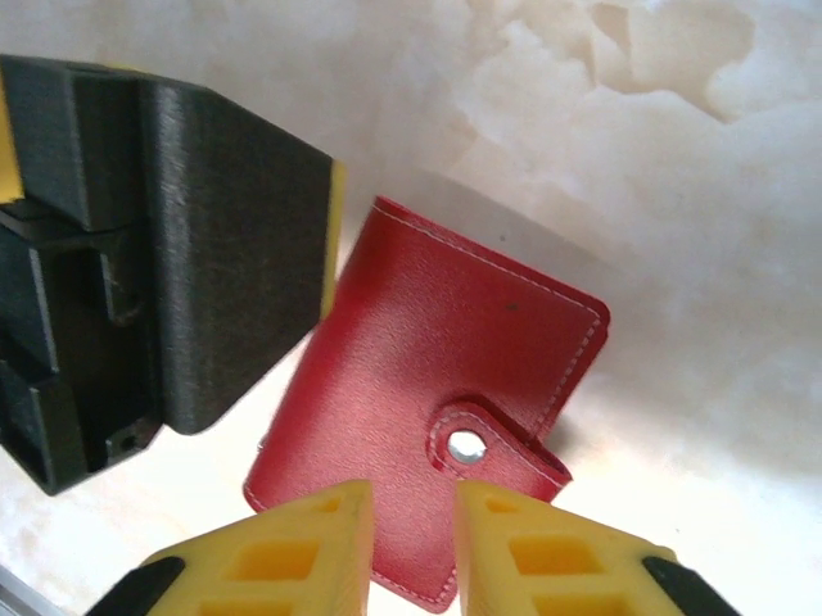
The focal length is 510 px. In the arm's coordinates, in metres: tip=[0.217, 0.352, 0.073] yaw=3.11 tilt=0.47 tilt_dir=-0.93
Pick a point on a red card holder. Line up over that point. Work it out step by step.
Red card holder: at (446, 339)
Where the gripper would land: (467, 424)
Gap right in the image ≈ -0.006 m
Gap up in the image ≈ 0.024 m
Image right, in the arm's axes = (cos(yaw), sin(yaw)) = (cos(3.11), sin(3.11)) = (-1.000, 0.032)
Image up, in the arm's axes = (-sin(yaw), cos(yaw)) = (-0.032, -1.000)
Move = gap right * image right + gap up * image up = -0.006 * (-1.000, 0.032) + 0.024 * (-0.032, -1.000) = (0.005, -0.024) m
Target = tip + move = (0.217, 0.352) + (0.005, -0.024) = (0.222, 0.328) m
Distance to move = sqrt(0.005^2 + (-0.024)^2) = 0.025 m
Lined up to begin with (within 0.02 m)? 0.025 >= 0.02, so no
